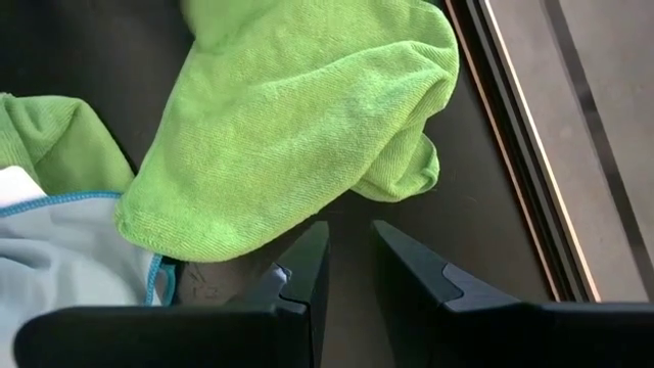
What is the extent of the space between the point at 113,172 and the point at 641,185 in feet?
6.215

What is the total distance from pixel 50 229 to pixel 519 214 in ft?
1.251

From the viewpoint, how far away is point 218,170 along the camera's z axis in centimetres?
25.3

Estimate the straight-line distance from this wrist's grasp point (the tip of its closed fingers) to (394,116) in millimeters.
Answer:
161

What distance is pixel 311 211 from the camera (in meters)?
0.252

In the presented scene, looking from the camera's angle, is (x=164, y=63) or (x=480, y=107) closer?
(x=164, y=63)

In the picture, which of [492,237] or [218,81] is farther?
[492,237]

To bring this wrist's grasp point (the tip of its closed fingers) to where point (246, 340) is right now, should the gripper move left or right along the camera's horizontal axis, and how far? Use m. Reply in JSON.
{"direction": "left", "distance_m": 0.019}

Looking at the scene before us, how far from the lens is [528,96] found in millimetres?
1324

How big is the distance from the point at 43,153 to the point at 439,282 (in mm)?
281

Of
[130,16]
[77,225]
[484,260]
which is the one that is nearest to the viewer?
[77,225]

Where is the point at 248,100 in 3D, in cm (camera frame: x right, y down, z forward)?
(-6.0, -6.5, 26.2)

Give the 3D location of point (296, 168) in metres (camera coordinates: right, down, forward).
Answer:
(-0.022, -0.012, 0.256)

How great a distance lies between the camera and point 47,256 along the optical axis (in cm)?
19.9

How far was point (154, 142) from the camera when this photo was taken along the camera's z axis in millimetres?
260

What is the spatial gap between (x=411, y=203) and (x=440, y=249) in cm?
5.0

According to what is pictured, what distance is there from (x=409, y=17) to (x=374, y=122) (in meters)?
0.118

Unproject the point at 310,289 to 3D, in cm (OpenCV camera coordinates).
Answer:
(-0.3, 2.0, 6.3)

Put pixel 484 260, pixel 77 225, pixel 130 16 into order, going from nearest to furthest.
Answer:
pixel 77 225 → pixel 130 16 → pixel 484 260

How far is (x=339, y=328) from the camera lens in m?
0.279

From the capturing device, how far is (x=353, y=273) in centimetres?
28.6

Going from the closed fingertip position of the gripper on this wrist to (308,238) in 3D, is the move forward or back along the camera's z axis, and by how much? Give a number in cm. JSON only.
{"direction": "back", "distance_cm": 1.9}

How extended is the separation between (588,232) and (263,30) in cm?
157.1

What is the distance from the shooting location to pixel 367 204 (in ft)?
0.960

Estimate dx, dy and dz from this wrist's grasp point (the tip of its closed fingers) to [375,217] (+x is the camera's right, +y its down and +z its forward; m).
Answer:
(0.033, 0.011, 0.184)

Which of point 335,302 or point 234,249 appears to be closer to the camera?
point 234,249

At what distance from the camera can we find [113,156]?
0.248 metres
